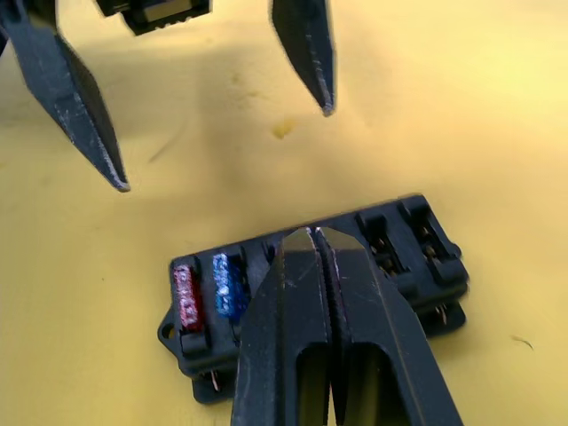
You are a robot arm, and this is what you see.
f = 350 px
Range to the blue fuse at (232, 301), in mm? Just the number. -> 103
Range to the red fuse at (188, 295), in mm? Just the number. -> 106
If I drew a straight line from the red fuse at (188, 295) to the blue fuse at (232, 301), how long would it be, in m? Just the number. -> 0.014
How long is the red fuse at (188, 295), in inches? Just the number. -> 0.8
